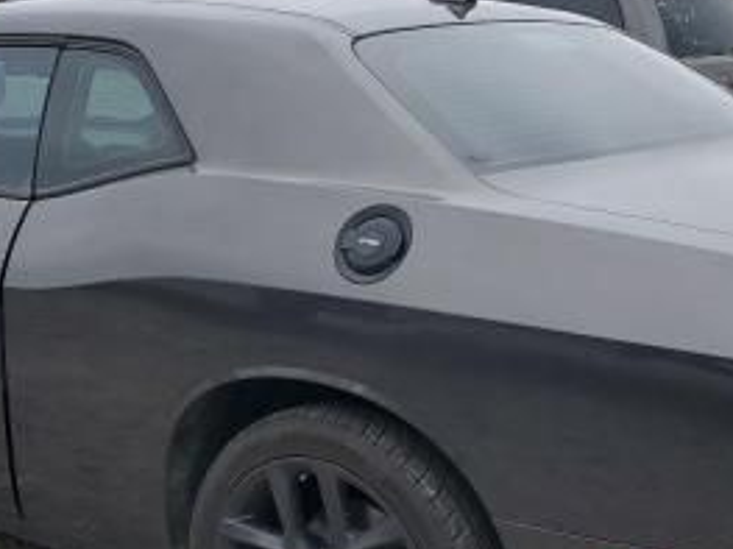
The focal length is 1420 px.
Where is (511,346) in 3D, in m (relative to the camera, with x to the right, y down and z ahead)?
(0.24, 0.12, 2.41)

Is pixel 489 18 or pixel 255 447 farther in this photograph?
pixel 489 18

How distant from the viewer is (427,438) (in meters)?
2.55

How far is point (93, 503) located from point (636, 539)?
4.53 feet

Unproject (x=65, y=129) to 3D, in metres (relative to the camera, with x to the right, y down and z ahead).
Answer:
(-0.69, -0.33, 3.30)

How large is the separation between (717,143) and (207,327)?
4.11 ft

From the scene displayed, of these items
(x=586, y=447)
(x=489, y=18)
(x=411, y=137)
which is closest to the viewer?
(x=586, y=447)

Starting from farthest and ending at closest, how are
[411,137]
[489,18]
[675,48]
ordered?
[675,48] → [489,18] → [411,137]

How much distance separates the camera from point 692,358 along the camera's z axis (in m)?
2.23

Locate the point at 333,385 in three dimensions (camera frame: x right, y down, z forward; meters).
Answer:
(-0.06, 0.21, 2.65)

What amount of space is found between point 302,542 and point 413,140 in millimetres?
813

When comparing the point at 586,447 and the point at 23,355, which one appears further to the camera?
the point at 23,355

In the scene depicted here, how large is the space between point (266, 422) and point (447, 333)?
0.50m

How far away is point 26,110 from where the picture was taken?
3.40m

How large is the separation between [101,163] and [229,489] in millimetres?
827

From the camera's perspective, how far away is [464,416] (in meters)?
2.47

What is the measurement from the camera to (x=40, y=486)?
3.29 meters

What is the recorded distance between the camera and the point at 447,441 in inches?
98.5

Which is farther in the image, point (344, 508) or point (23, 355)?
point (23, 355)

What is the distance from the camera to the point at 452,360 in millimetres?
2473

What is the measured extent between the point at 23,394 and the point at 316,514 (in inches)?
32.8

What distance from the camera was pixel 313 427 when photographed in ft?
8.83

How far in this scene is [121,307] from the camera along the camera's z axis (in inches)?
118
